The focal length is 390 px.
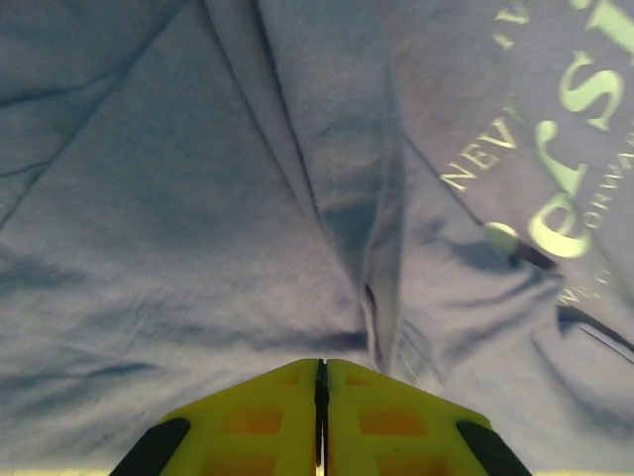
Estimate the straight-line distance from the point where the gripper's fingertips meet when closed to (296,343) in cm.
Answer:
4.6

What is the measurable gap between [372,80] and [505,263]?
91mm

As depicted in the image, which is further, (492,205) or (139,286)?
(492,205)

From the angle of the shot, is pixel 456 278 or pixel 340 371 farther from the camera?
pixel 456 278

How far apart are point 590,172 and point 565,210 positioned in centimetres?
2.1

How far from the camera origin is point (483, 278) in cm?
15.3

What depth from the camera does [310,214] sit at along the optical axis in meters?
0.13

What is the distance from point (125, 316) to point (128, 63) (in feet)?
0.24

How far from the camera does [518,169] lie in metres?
0.15

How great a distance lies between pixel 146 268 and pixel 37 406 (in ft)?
0.18

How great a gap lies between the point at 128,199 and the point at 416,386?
12.9cm

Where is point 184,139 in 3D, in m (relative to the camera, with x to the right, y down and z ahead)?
(-0.038, -0.028, 0.109)

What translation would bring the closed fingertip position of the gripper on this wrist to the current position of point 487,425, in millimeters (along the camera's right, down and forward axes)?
(26, -4, -32)

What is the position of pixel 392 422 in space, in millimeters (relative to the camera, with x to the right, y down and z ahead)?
(14, 34, 70)

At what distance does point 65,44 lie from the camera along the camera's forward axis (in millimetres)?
95

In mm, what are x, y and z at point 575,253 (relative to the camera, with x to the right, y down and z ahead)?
(113, 7, 167)

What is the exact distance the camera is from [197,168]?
0.11m

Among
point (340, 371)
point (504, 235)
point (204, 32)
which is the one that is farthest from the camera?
point (504, 235)

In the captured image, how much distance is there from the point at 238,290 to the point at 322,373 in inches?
2.13

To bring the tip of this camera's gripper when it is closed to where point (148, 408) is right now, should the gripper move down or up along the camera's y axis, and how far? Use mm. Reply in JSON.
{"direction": "down", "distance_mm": 23}

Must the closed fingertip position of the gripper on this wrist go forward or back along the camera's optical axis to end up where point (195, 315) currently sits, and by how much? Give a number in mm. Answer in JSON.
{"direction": "forward", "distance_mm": 31}

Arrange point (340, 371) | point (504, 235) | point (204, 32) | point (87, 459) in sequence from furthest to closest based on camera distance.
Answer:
point (504, 235)
point (87, 459)
point (204, 32)
point (340, 371)

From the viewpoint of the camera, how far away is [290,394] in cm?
7.1

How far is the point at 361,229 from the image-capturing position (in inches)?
5.20

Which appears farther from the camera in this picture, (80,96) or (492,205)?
(492,205)

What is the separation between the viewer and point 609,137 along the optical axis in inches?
6.30

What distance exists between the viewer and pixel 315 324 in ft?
0.45
